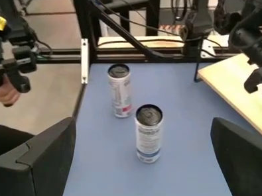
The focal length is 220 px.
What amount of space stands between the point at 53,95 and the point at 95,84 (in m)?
1.30

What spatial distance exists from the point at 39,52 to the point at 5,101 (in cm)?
37.2

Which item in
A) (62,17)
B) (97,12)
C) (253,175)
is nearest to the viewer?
(253,175)

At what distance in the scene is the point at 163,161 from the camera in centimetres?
52.1

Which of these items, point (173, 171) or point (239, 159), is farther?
point (173, 171)

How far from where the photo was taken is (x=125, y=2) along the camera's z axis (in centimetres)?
99.1

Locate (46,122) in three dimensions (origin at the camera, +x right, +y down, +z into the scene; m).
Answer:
(-0.665, 0.190, 1.682)

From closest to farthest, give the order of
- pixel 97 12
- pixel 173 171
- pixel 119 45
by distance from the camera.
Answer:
1. pixel 173 171
2. pixel 97 12
3. pixel 119 45

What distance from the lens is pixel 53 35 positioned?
2.56 metres

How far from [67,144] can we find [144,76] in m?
0.65

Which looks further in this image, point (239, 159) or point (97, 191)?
point (97, 191)

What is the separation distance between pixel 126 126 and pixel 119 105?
0.210ft

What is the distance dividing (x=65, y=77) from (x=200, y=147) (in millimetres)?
1712

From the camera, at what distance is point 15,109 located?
70.18 inches

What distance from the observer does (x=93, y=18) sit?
0.69 meters

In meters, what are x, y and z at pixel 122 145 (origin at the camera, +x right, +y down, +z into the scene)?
(-0.021, 0.121, 0.555)

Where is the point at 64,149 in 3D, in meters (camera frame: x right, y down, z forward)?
(-0.027, 0.021, 0.088)

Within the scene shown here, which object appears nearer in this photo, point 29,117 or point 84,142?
point 84,142

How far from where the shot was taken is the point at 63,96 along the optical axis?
6.109 feet

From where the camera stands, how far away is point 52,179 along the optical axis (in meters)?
0.08

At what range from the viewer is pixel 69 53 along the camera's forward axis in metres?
0.82

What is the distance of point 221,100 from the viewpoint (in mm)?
640

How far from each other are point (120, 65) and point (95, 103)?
0.17 metres
